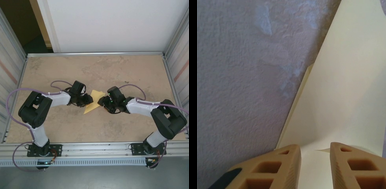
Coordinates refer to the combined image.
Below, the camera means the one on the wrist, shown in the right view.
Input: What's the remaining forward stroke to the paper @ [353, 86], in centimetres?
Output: 3.1 centimetres from the fingertips.
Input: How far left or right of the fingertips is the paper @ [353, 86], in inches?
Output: 1.1 inches right, more or less.
